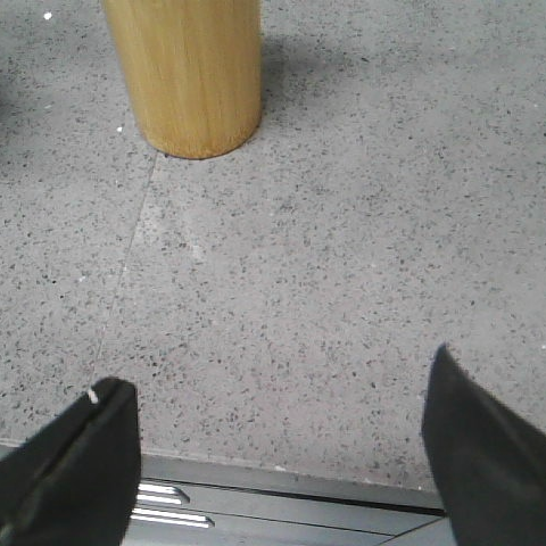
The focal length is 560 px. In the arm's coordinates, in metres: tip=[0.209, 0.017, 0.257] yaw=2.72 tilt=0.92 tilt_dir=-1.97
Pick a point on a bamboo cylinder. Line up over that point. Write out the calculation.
Bamboo cylinder: at (188, 51)
Going straight down, the gripper lands at: (292, 517)
Error right in the image ≈ -0.043 m
Error up in the image ≈ 0.199 m
Image right, in the arm's axes = (cos(yaw), sin(yaw)) = (cos(2.72), sin(2.72)) = (-0.912, 0.409)
Image up, in the arm's axes = (-sin(yaw), cos(yaw)) = (-0.409, -0.912)
Move = error right × image right + error up × image up = -0.043 × (-0.912, 0.409) + 0.199 × (-0.409, -0.912) = (-0.042, -0.199) m
Target = tip + move = (0.209, 0.017) + (-0.042, -0.199) = (0.167, -0.182) m
Distance to move = √((-0.042)² + (-0.199)²) = 0.203 m
Already lined up (within 0.02 m)? 0.203 ≥ 0.02, so no
